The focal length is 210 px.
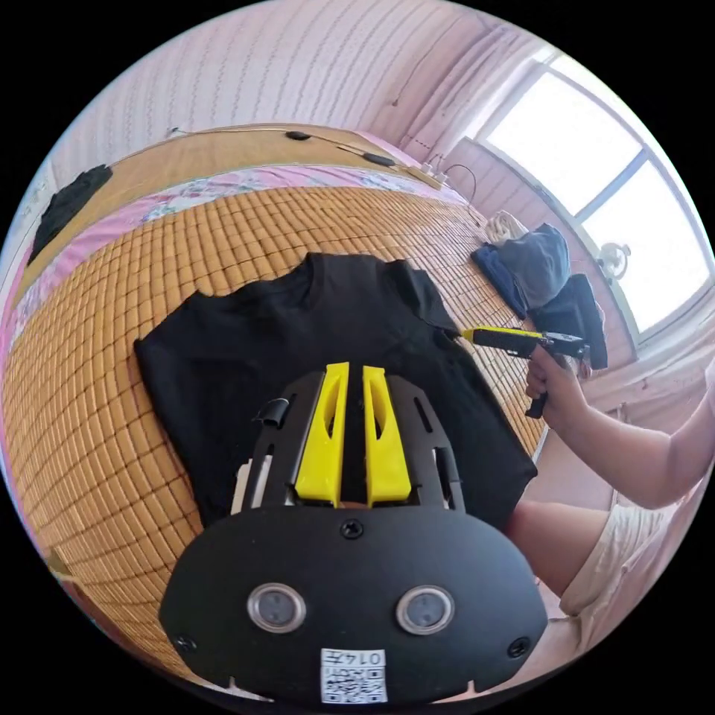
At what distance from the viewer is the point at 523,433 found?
34.5 cm

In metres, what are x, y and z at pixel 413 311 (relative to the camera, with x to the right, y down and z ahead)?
(0.088, -0.088, 0.336)

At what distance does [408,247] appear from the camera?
43.2 cm

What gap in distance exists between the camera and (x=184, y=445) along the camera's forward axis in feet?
0.543

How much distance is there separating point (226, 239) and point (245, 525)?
403 mm

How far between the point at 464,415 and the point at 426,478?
276 mm

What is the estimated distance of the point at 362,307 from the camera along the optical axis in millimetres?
305

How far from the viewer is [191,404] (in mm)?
183

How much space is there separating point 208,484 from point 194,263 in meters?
0.311

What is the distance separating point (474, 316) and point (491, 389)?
17.7 cm

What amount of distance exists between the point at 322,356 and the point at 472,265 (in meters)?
0.539

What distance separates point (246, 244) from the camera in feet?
0.941

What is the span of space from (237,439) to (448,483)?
0.687 ft

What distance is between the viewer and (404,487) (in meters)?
0.061

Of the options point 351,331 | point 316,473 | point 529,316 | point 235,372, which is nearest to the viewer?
point 316,473

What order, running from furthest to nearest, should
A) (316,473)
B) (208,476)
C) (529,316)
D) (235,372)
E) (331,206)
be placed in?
(529,316) → (331,206) → (235,372) → (208,476) → (316,473)

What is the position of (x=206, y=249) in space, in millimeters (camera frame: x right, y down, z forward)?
(-255, -191, 259)

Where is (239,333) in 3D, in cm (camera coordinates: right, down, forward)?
(-14.8, -3.9, 22.9)

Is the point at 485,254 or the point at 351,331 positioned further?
the point at 485,254

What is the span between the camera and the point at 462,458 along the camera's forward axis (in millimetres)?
272

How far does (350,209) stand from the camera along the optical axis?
1.390ft

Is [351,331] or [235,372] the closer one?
[235,372]
